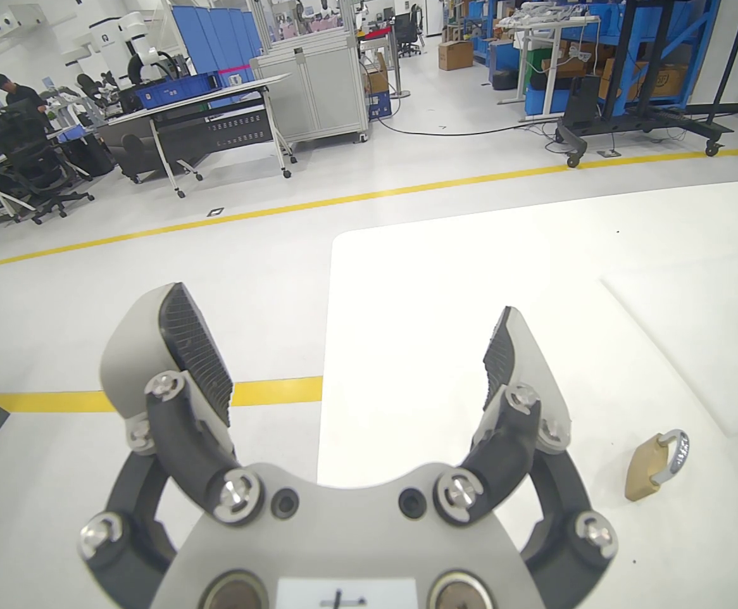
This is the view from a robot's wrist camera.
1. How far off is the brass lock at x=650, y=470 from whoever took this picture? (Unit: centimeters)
Around 21 centimeters
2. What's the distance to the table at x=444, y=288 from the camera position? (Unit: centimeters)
Around 40 centimeters
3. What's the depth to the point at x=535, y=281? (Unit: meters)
Around 0.38 meters
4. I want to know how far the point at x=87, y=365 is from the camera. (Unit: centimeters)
Around 146 centimeters
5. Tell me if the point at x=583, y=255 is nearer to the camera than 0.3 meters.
No
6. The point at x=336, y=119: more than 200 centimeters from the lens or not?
Yes
